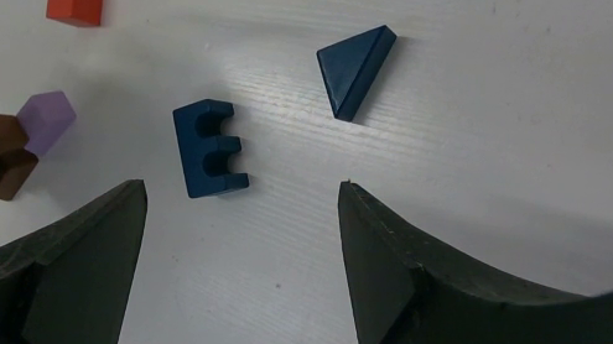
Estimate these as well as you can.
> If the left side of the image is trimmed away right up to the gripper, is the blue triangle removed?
no
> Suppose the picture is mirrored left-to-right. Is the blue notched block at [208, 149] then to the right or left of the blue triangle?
right
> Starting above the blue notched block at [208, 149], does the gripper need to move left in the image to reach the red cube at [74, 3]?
yes
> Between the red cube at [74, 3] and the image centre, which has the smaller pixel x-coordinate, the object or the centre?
the object
